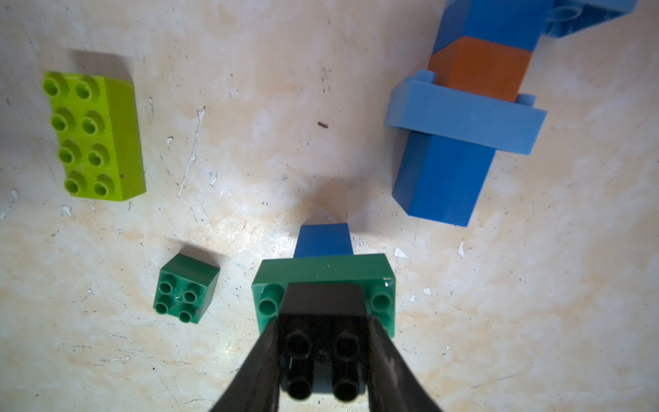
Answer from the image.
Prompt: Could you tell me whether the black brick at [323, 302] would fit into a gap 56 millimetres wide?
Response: yep

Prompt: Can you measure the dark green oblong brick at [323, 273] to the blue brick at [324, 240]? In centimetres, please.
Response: 3.5 centimetres

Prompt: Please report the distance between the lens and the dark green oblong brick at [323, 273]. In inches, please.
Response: 4.1 inches

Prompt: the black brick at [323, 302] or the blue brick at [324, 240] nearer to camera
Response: the black brick

